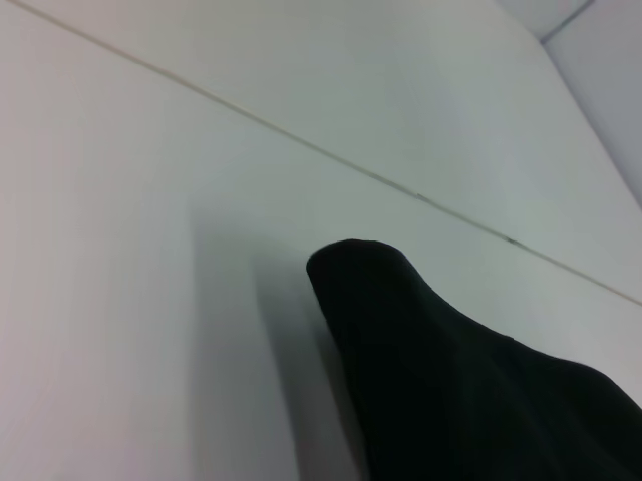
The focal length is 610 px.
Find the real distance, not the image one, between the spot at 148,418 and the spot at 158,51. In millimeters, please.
179 mm

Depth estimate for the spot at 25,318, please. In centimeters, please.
17.5 cm

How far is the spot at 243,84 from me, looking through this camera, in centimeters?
32.3 cm

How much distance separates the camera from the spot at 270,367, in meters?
0.229 m

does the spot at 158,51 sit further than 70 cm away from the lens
no

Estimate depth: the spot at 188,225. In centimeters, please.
24.0 cm

